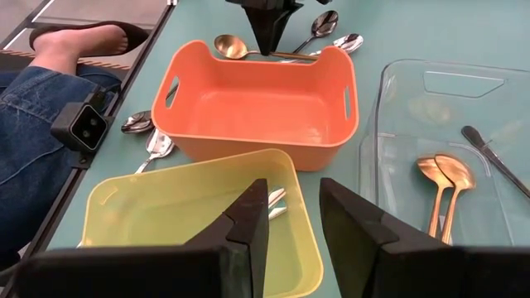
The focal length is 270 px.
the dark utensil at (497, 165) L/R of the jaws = right
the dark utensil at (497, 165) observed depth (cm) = 31.6
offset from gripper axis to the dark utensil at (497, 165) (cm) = right: 26.5; down: 7.6
